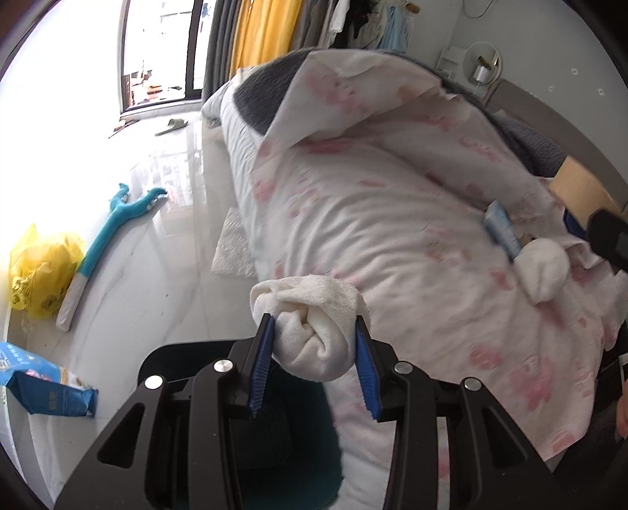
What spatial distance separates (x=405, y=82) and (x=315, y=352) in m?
0.30

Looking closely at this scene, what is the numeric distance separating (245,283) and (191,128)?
1265mm

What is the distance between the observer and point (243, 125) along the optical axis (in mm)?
510

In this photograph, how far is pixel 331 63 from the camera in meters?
0.21

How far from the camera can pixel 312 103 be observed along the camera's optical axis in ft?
0.75

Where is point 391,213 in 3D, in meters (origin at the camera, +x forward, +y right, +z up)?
(0.213, 0.074, 0.043)

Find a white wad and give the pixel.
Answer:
(544,266)

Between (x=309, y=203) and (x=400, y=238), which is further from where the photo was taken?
(x=309, y=203)

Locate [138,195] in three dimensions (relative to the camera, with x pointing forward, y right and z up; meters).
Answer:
(0.779, -0.713, 0.264)

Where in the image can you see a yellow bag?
(39, 274)

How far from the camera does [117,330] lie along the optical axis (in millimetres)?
458

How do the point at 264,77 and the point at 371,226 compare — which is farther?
the point at 264,77

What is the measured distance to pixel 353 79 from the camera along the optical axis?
21.6 cm

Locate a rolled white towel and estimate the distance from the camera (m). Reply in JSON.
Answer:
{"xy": [314, 317], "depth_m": 0.113}

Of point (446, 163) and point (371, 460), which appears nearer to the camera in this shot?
point (371, 460)

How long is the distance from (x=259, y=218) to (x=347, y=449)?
31.7 cm

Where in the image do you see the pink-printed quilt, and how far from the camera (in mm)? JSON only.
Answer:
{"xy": [392, 235], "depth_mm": 196}

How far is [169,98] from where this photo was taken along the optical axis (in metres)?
1.58

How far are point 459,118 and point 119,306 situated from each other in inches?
33.69

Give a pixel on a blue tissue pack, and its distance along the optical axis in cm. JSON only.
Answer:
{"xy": [502, 231], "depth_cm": 21.0}

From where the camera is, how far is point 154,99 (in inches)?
64.15

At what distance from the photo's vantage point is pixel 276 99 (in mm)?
245
